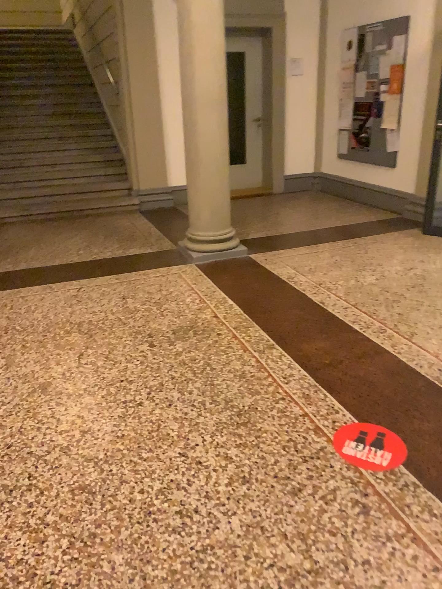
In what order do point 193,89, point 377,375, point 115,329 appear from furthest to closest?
point 193,89, point 115,329, point 377,375

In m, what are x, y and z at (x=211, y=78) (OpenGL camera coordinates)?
(-0.07, 1.70, -3.94)

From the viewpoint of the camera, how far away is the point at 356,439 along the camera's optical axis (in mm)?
2078

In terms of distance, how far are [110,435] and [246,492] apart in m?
0.68

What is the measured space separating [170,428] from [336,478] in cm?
74

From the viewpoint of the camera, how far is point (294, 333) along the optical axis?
3004 millimetres

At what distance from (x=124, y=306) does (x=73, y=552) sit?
2012mm

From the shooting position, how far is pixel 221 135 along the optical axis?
13.6 ft

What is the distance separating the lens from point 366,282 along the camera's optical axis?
146 inches

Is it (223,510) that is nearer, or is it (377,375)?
(223,510)

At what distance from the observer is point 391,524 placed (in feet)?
5.49

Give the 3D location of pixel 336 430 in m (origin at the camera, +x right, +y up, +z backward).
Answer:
(0.51, -0.62, -2.13)

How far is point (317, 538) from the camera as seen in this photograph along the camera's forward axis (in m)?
1.63

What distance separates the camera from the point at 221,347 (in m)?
2.87

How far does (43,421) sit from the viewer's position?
2.25 metres

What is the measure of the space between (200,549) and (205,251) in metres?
3.01

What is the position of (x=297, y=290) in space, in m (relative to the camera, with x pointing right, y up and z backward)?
(0.58, -0.01, -3.65)

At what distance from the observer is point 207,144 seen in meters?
4.11

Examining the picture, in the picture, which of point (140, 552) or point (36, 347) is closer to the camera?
point (140, 552)

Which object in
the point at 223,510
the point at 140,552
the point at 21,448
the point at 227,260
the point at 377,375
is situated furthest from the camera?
the point at 227,260

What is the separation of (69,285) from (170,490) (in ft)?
7.90

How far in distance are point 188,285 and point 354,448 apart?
206 centimetres

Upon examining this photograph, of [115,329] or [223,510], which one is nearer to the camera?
[223,510]
